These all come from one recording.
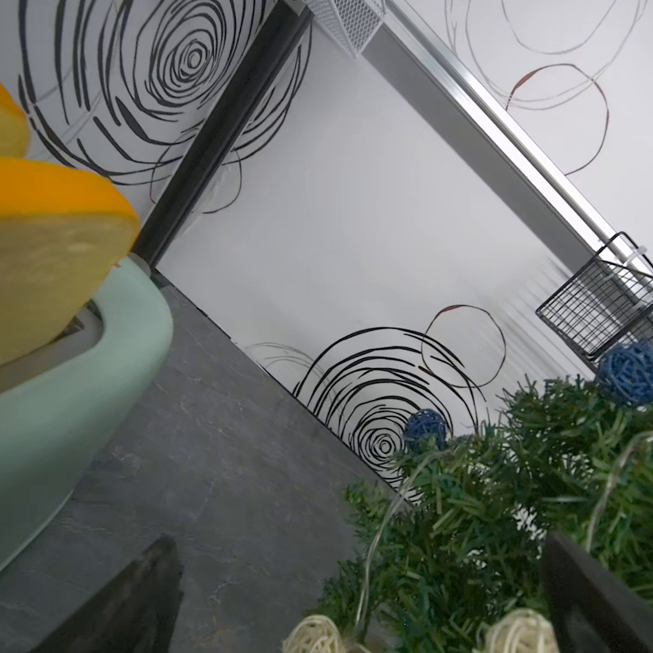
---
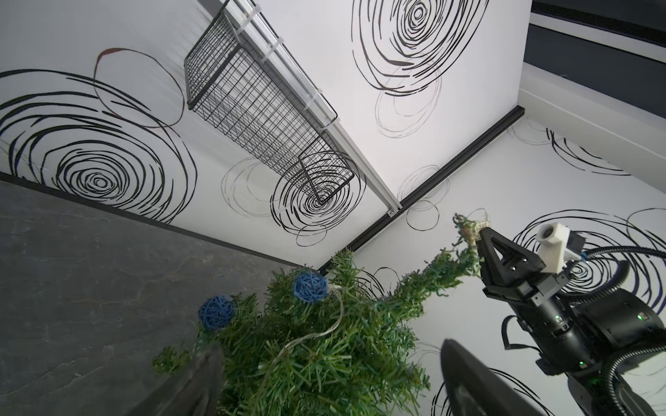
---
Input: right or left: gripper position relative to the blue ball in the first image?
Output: Left
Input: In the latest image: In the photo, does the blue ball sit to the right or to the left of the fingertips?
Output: Left
